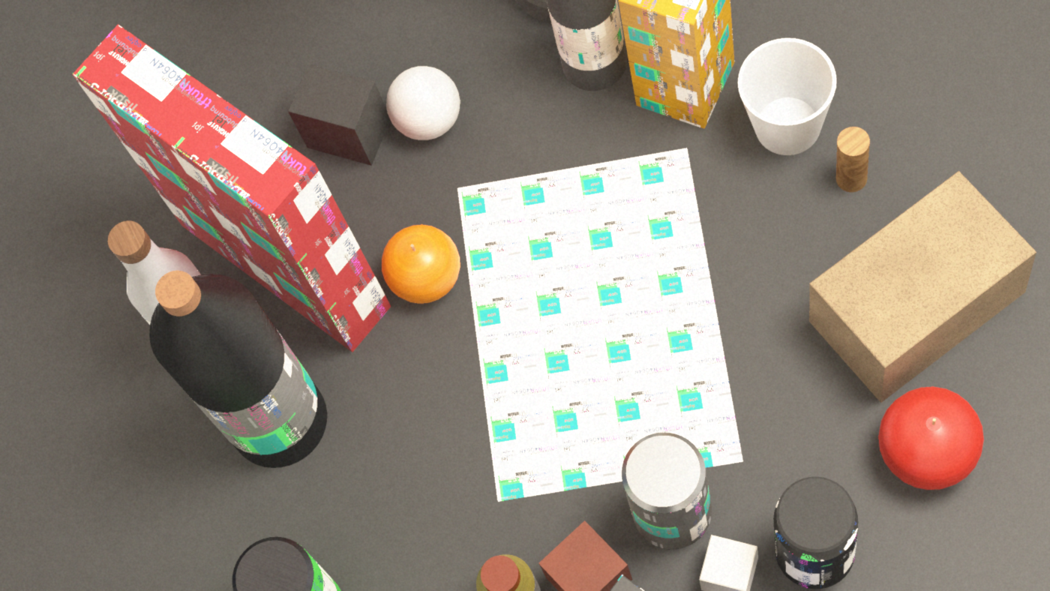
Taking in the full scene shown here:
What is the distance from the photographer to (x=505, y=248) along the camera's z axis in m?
1.787

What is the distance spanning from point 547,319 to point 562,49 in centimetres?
24.1

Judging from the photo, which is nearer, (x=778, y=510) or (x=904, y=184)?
(x=778, y=510)

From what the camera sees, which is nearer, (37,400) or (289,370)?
(289,370)

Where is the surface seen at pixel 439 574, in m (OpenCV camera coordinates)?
(-0.072, 0.234, 1.686)

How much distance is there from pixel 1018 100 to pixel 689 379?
388 millimetres

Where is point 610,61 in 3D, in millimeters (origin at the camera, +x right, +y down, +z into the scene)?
(77, -209, 1794)

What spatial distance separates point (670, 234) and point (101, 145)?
0.544 m

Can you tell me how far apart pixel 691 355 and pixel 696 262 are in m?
0.086

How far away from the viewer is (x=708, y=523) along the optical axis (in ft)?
5.448

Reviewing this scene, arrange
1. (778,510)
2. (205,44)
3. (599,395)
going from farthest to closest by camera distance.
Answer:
1. (205,44)
2. (599,395)
3. (778,510)

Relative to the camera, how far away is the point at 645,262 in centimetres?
176.5

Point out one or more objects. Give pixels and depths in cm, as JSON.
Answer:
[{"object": "ball", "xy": [423, 103], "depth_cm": 178.0}, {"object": "can", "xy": [667, 490], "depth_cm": 156.0}]

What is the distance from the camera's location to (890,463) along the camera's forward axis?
1.622 meters

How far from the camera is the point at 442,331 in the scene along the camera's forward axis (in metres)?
1.766

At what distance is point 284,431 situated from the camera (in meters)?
1.670

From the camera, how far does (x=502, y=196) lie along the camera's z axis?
180.6cm

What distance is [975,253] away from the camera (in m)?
1.632
